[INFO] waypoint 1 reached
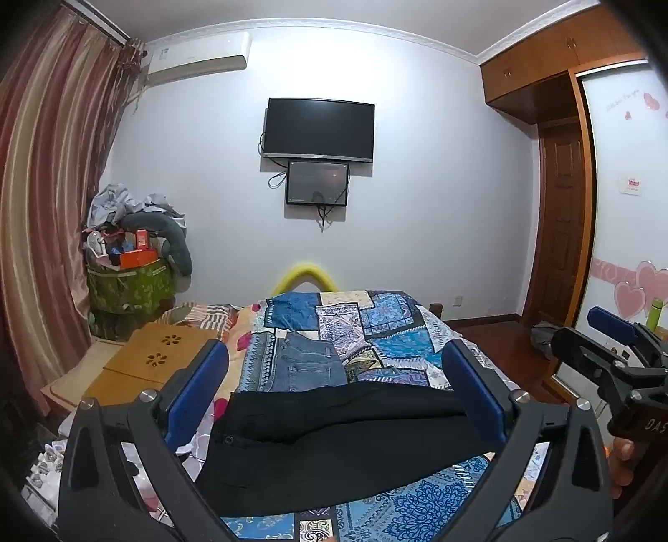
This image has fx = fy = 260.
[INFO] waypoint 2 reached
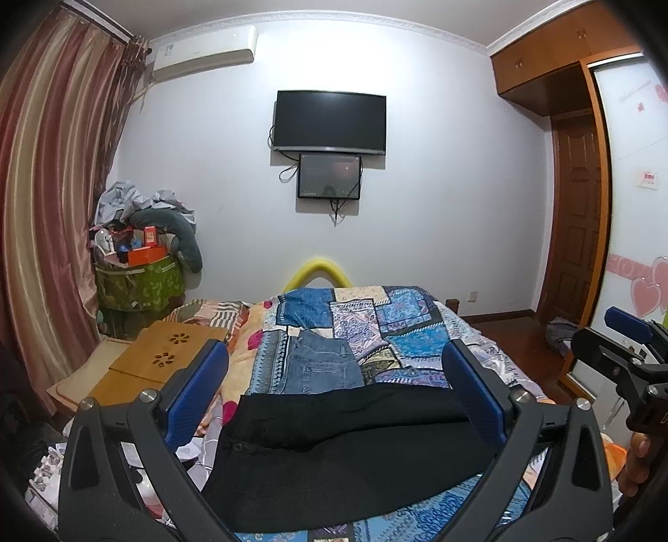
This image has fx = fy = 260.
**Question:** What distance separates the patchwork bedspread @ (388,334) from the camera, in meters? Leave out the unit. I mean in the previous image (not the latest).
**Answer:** 0.92

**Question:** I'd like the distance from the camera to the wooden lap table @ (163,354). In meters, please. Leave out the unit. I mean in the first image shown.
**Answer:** 0.68

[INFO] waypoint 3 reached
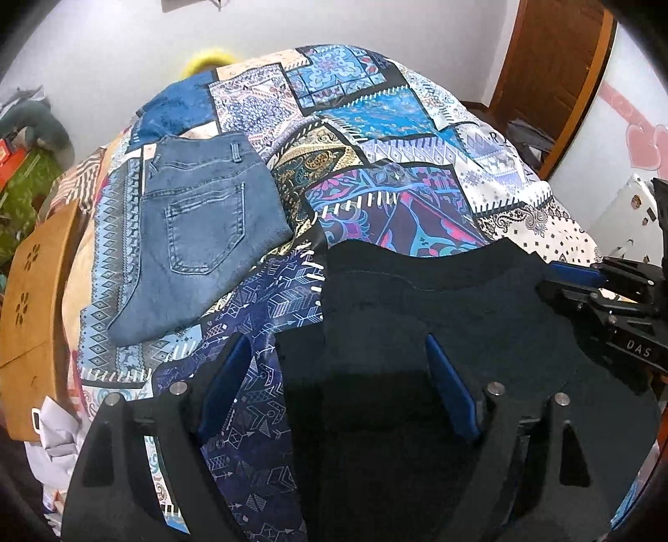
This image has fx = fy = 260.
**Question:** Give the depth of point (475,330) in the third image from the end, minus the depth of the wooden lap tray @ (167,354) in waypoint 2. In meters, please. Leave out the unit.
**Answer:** 1.40

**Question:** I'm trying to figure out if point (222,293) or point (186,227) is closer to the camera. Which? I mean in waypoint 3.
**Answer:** point (222,293)

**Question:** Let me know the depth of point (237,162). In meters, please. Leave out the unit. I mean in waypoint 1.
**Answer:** 1.58

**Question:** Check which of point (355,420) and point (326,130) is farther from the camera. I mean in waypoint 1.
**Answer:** point (326,130)

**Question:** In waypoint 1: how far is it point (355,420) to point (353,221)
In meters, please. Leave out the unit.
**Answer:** 1.51

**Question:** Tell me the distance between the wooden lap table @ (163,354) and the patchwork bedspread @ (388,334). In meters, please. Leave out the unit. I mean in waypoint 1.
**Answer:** 0.81

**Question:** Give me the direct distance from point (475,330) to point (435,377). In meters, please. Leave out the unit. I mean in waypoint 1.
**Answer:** 1.81

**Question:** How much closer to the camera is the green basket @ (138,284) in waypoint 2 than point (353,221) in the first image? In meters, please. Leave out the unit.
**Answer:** 0.57

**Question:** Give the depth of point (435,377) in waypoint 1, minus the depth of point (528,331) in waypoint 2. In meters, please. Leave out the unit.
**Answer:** -1.21

